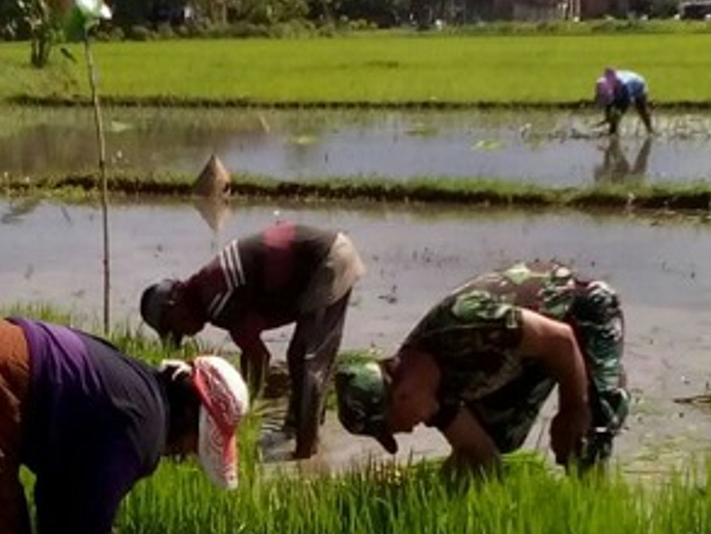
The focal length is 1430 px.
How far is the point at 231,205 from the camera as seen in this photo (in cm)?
1241

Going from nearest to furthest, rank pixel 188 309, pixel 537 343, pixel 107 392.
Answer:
pixel 107 392
pixel 537 343
pixel 188 309

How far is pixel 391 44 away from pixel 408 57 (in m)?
6.83

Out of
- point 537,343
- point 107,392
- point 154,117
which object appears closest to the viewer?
point 107,392

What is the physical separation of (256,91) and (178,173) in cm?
959

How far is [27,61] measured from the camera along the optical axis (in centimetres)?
2904

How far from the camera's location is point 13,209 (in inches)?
499

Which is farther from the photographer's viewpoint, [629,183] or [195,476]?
[629,183]

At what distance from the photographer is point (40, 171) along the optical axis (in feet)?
50.4

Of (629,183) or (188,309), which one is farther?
(629,183)

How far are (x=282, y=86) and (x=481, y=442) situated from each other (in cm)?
2077

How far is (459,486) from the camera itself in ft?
11.9

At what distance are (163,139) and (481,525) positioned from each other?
1510cm

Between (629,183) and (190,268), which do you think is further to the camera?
(629,183)

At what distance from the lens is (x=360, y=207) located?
12271 millimetres

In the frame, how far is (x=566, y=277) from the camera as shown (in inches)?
158

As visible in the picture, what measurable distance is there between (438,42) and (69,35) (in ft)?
110

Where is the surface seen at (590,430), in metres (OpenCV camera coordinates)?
(0.65, 0.46, 4.07)

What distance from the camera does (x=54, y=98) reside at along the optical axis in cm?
2447

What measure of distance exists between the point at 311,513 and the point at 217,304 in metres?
1.16

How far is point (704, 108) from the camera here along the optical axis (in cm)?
1953

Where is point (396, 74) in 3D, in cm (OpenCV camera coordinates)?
(73, -352, 2645)

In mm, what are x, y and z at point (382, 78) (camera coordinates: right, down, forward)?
(446, -3280, 25265)
